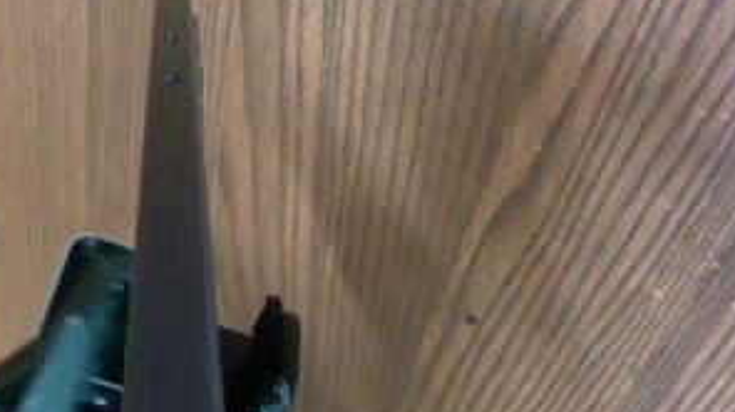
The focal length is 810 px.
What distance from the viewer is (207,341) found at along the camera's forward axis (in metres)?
0.081

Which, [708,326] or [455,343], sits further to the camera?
[455,343]

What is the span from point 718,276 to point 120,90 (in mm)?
265

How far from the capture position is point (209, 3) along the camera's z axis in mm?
334

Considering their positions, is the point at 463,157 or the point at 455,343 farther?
the point at 455,343

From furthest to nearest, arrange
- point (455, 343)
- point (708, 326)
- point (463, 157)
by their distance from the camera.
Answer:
point (455, 343) > point (463, 157) > point (708, 326)

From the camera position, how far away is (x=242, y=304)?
0.396m

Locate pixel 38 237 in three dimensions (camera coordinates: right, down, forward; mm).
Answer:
(-208, 19, 482)

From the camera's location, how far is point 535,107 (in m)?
0.278

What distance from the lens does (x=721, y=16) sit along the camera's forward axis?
0.790ft

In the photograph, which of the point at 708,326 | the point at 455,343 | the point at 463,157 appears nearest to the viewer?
the point at 708,326

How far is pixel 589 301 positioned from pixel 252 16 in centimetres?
16.5

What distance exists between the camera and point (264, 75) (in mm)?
332

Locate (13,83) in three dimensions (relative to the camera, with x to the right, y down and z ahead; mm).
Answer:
(-201, -71, 434)

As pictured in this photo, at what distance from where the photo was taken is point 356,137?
12.59 inches

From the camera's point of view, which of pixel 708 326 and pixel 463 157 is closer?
pixel 708 326

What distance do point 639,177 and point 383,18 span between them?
0.099m

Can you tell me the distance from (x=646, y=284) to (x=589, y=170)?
0.135 ft

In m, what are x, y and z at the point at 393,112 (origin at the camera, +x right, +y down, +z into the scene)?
(0.008, -0.034, 0.306)

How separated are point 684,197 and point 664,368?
0.202 ft

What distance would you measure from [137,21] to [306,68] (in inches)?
3.73

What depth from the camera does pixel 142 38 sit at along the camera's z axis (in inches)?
14.26

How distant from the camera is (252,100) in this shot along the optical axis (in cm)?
34.1
